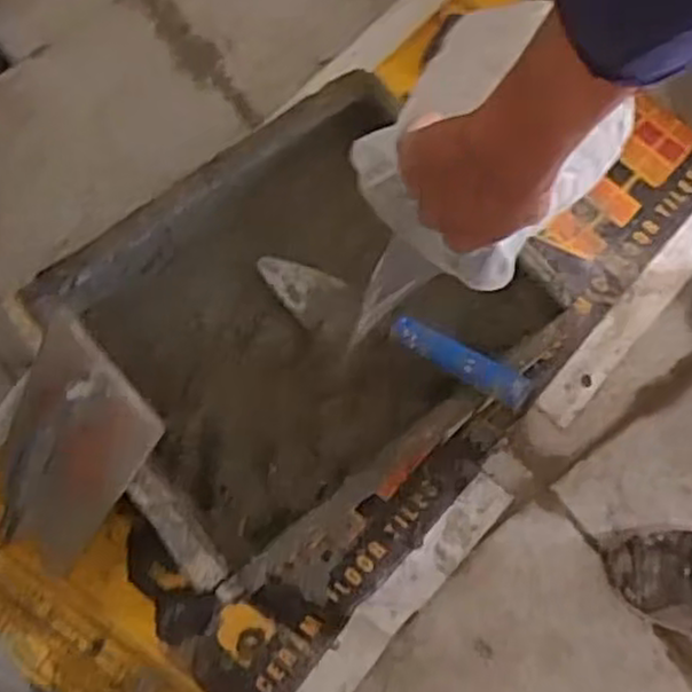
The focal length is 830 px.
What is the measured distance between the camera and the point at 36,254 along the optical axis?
979 millimetres

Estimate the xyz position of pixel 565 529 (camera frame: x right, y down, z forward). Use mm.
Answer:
(241, 202, 906)

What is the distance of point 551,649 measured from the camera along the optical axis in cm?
87.9

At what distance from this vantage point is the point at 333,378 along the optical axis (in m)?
0.887

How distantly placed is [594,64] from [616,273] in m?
0.630

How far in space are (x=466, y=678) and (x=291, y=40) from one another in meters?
0.767

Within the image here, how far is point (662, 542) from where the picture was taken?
86.0cm

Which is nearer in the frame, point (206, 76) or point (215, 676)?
point (215, 676)

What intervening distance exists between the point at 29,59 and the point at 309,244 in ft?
1.437

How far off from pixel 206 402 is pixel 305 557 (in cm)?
19.7

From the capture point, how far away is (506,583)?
2.933ft

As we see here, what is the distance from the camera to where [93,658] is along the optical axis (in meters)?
0.858

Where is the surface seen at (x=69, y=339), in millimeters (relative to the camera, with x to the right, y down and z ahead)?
(-237, -5, 716)

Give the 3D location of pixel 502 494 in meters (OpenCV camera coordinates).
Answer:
(0.172, 0.163, 0.909)

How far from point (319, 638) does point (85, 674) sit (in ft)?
0.786

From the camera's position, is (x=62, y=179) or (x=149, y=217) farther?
(x=62, y=179)

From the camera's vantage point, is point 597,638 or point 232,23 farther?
point 232,23

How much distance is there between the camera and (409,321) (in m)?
0.842

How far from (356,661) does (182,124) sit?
2.156 feet

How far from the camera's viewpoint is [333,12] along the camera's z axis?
3.455ft

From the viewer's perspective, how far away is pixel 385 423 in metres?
0.865
